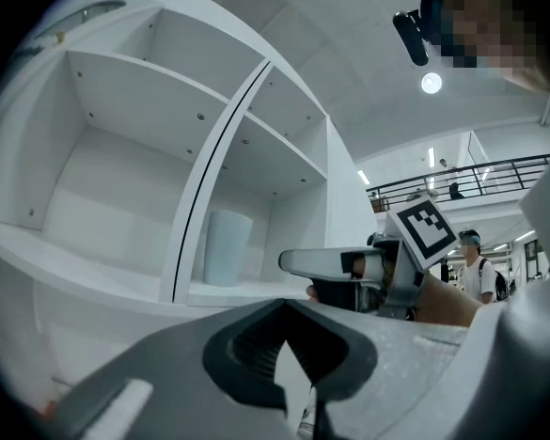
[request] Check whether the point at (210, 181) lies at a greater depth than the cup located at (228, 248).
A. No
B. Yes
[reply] A.
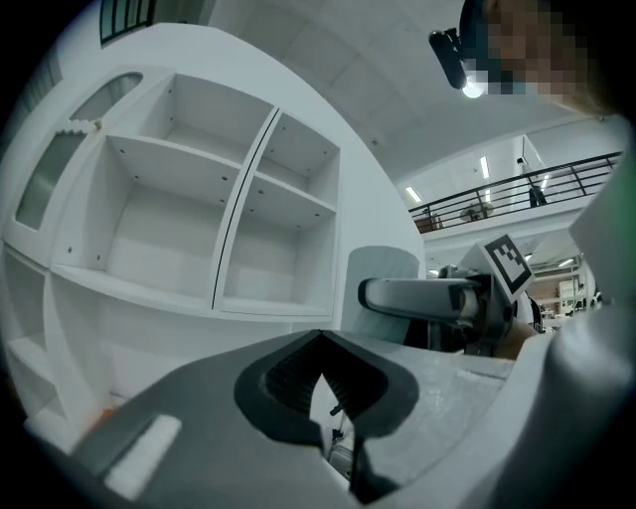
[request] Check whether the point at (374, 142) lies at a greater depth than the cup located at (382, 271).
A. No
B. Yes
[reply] B.
